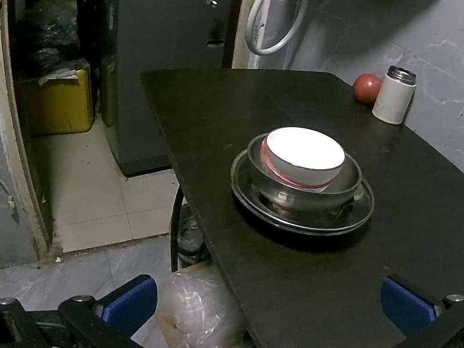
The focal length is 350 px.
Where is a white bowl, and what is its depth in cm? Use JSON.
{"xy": [302, 156], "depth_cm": 35.0}
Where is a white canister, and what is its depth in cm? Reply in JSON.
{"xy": [398, 84], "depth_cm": 61.0}
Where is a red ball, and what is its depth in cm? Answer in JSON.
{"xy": [367, 87], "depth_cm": 67.2}
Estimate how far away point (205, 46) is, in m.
1.254
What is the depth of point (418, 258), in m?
0.367
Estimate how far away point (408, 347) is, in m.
0.070
